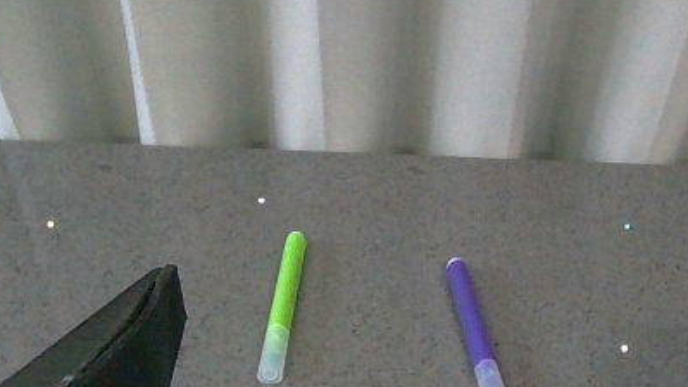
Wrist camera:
### How do I reposition the tool tip sideways and up or down so it's aimed at the green marker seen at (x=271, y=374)? Give it in centimeters. Use a full sentence.
Before approaching the green marker, the arm must first move 8.3cm to the left and 26.7cm down.

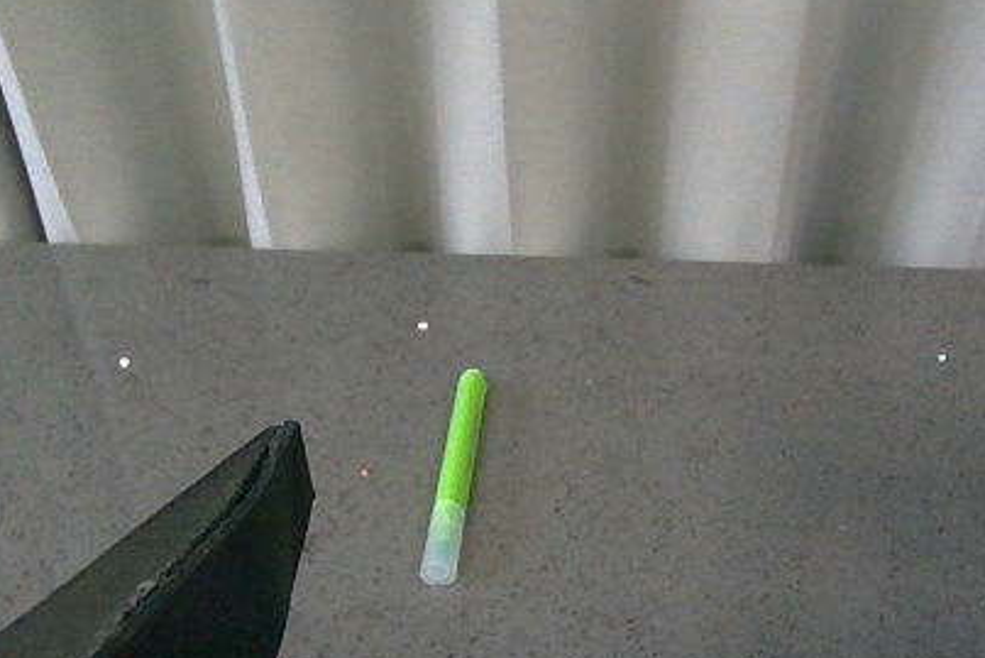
### How do I reposition the tool tip sideways and up or down so it's aimed at the green marker? Give it in centimeters. Use a full sentence.
Before approaching the green marker, the arm must first move 8.0cm to the left and 26.4cm down.

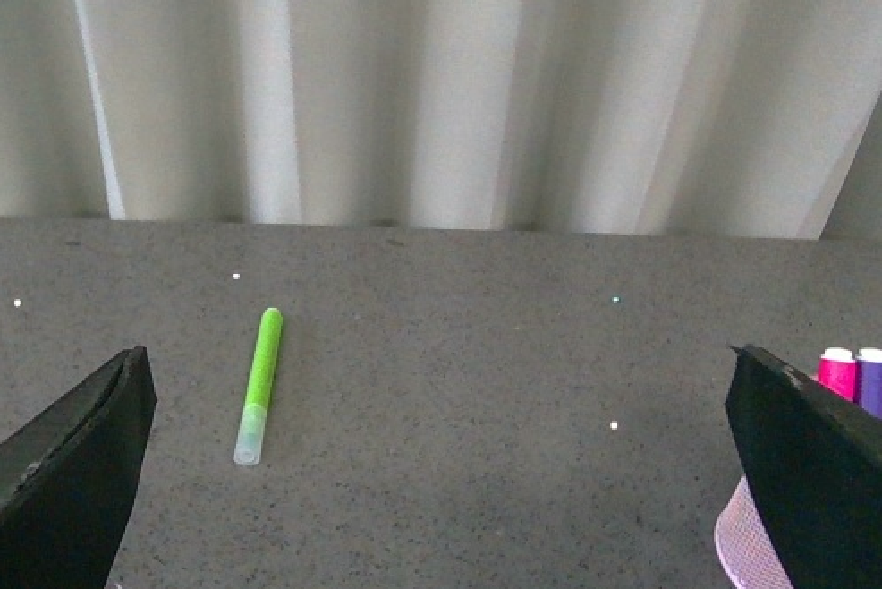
### How do I reposition the tool tip sideways and up or down so it's aimed at the green marker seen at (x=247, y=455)? Give it in centimeters. Use a full sentence.
Before approaching the green marker, the arm must first move 8.1cm to the left and 26.8cm down.

